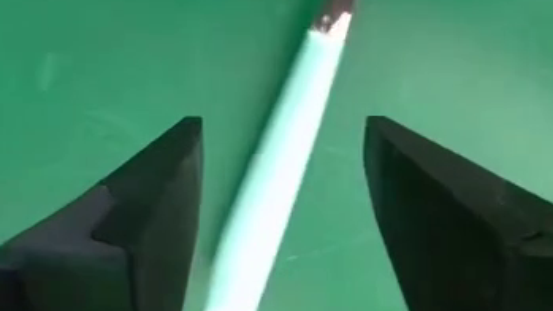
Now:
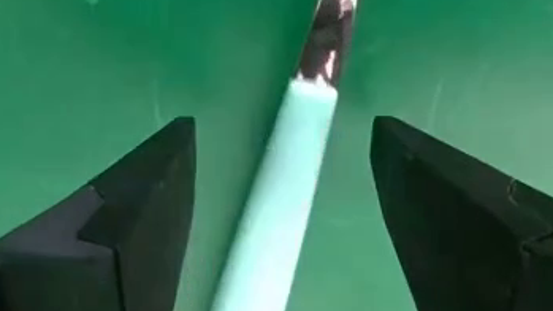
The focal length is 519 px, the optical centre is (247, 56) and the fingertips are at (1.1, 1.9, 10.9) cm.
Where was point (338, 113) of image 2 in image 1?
[342, 63]
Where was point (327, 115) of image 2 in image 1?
[334, 60]
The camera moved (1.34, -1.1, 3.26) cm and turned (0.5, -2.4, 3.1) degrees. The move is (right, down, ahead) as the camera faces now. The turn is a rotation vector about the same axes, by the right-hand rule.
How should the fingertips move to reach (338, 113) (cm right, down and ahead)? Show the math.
In image 1: (342, 63)
Lens distortion: small
Corrected for the turn = (342, 63) rotated by (-0.5, 2.4, -3.1) degrees = (365, 62)
Disparity in y = 62 − 113 = -51 px
Pixels from centre = 62 − 56 = 6 px
Depth = (focal length × move down − pixels from centre × move ahead) / disparity = (519 × (-1.1) − 6 × 3.26) / (-51) = (-570.9 − 19.56) / (-51) = -590.46 / (-51) = 11.6 cm
Right of the camera = (x − centre x) × depth / focal length = (338 − 247) × 11.6 / 519 = 2.0 cm
Down from the camera = (y − centre y) × depth / focal length = (113 − 56) × 11.6 / 519 = 1.3 cm
From the fingertips = (right, down, depth) − fingertips = (2.0, 1.3, 11.6) − (1.1, 1.9, 10.9) = (0.9, -0.6, 0.7) cm
Would closing now pinch that exact spot? maybe
